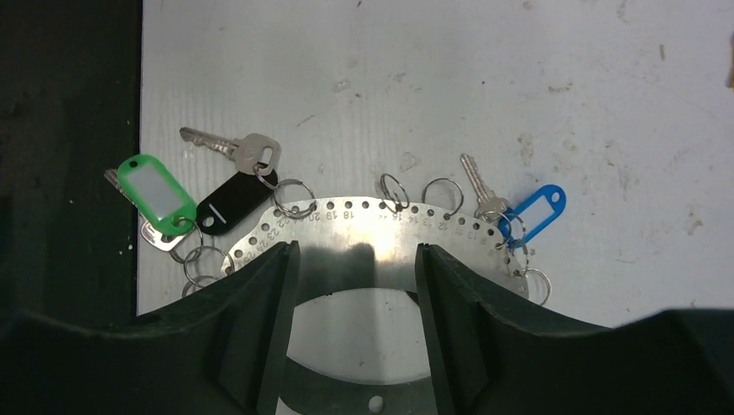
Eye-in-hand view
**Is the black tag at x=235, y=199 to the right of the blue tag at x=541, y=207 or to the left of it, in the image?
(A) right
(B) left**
B

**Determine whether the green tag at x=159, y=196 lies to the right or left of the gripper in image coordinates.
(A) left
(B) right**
A

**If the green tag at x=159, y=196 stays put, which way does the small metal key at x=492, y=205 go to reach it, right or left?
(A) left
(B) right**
A

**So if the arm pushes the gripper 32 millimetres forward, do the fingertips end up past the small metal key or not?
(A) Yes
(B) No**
B

